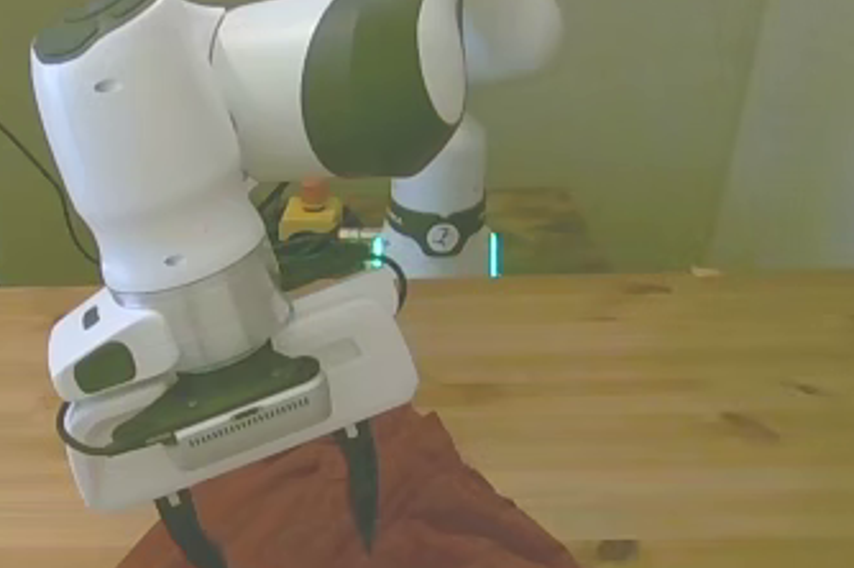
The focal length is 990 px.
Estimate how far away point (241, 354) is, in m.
0.522
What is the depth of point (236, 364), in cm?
52.1
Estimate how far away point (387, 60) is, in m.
0.462
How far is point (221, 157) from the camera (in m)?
0.473
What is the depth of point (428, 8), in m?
0.478
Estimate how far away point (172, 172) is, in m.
0.458
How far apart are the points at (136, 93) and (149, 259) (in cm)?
8.0
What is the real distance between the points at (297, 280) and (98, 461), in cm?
14.7
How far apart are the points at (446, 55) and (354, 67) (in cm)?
5.1
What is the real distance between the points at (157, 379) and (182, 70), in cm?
15.9
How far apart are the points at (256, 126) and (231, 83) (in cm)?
2.5
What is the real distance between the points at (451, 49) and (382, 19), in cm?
4.3
